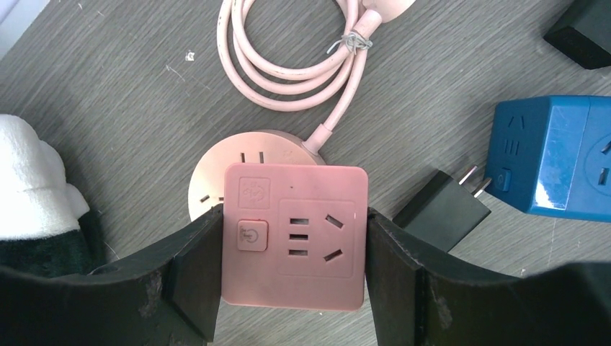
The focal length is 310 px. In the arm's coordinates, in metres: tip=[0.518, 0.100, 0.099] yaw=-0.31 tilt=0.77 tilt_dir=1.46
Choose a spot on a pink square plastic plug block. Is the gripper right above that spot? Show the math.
Pink square plastic plug block: pixel (295, 205)
Going straight down, the gripper lands at: (295, 214)
Offset right in the image ≈ 0.005 m
Offset up in the image ≈ 0.009 m
Image right, in the arm's axes = (cos(yaw), sin(yaw)) = (cos(-0.31), sin(-0.31)) = (0.952, -0.305)
Image up, in the arm's axes = (-sin(yaw), cos(yaw)) = (0.305, 0.952)
Move = offset right × image right + offset up × image up = 0.005 × (0.952, -0.305) + 0.009 × (0.305, 0.952) = (0.008, 0.007) m
Goal = tip + move = (0.518, 0.100) + (0.008, 0.007) = (0.526, 0.107) m
Distance to move = √(0.008² + 0.007²) = 0.011 m
Lined up (within 0.02 m)? 0.011 < 0.02, so yes
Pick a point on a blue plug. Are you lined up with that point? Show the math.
Blue plug: pixel (548, 167)
Going straight down, the gripper lands at: (295, 214)
Offset right in the image ≈ 0.119 m
Offset up in the image ≈ 0.021 m
Image right, in the arm's axes = (cos(yaw), sin(yaw)) = (cos(-0.31), sin(-0.31)) = (0.952, -0.305)
Image up, in the arm's axes = (-sin(yaw), cos(yaw)) = (0.305, 0.952)
Move = offset right × image right + offset up × image up = 0.119 × (0.952, -0.305) + 0.021 × (0.305, 0.952) = (0.120, -0.016) m
Goal = tip + move = (0.518, 0.100) + (0.120, -0.016) = (0.638, 0.084) m
Distance to move = √(0.120² + (-0.016)²) = 0.121 m
Lined up (within 0.02 m)? 0.121 ≥ 0.02, so no
